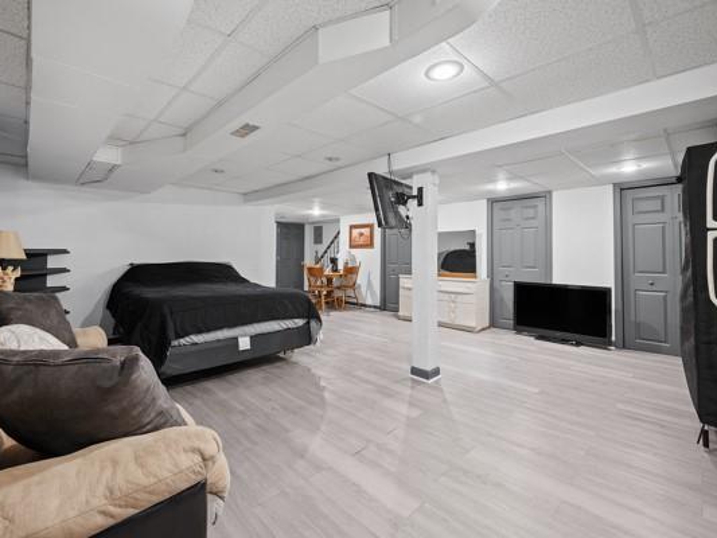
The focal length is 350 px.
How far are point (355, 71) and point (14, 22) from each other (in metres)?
1.65

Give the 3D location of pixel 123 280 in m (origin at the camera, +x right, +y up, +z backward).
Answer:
(-3.10, -0.15, -4.51)

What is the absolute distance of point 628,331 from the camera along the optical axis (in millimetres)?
4662

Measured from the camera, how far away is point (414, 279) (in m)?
3.46

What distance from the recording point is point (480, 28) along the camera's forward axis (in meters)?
1.73

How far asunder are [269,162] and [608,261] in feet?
15.3

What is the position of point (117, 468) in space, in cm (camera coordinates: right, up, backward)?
(-59, -49, -84)

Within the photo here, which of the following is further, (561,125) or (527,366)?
(527,366)

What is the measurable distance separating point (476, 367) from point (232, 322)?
2.59 metres

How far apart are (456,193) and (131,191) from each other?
4694mm

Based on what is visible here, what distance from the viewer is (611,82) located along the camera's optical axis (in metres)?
2.23

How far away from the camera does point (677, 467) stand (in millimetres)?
2026

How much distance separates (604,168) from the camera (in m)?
4.08

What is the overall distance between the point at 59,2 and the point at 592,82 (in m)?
2.76

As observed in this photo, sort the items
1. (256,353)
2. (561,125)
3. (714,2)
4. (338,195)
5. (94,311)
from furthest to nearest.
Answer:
(338,195)
(94,311)
(256,353)
(561,125)
(714,2)

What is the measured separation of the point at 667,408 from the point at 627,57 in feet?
8.57

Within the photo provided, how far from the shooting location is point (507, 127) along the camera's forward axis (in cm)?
282

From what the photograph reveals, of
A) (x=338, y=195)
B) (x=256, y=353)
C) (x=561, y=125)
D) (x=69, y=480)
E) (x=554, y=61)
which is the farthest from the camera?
(x=338, y=195)

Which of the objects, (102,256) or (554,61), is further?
(102,256)

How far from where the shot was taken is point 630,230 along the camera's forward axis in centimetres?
470

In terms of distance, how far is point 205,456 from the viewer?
3.09 ft

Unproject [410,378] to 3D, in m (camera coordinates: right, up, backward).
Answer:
(0.51, -1.07, -3.41)

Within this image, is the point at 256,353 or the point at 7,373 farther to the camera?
the point at 256,353
